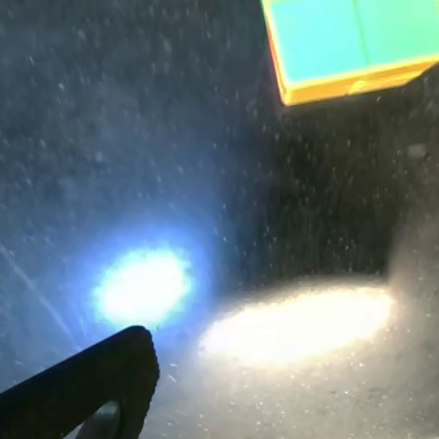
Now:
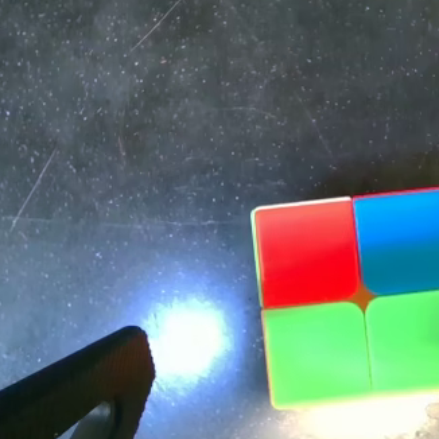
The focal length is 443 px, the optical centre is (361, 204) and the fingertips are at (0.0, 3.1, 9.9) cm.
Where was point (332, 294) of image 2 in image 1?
out of view
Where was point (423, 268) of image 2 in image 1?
out of view
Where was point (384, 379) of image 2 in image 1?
[376, 52]
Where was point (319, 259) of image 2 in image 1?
out of view
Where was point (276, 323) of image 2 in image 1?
[281, 9]
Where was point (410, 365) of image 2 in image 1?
[397, 39]
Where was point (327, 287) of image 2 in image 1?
out of view
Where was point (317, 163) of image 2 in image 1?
out of view
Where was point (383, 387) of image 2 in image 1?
[376, 60]
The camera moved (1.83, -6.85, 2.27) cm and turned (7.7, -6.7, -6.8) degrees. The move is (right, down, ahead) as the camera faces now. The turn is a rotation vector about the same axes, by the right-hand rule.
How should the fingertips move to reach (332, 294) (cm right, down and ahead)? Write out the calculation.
Same point in image 1: out of view, so can't triangulate
Depth by eye ≈ 10.8 cm
Right of the camera = (x - centre x) * depth / focal length = (332 - 361) * 10.8 / 443 = -0.7 cm
Down from the camera = (y - centre y) * depth / focal length = (294 - 204) * 10.8 / 443 = 2.2 cm
From the fingertips = (right, down, depth) - fingertips = (-0.7, 2.2, 10.8) - (0.0, 3.1, 9.9) = (-0.7, -0.9, 0.9) cm
Between the fingers? maybe
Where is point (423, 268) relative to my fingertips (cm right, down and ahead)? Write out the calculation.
Same point in image 1: out of view, so can't triangulate
Depth by eye ≈ 10.9 cm
Right of the camera = (x - centre x) * depth / focal length = (423 - 361) * 10.9 / 443 = 1.5 cm
Down from the camera = (y - centre y) * depth / focal length = (268 - 204) * 10.9 / 443 = 1.6 cm
From the fingertips = (right, down, depth) - fingertips = (1.5, 1.6, 10.9) - (0.0, 3.1, 9.9) = (1.5, -1.5, 1.0) cm
Between the fingers? no
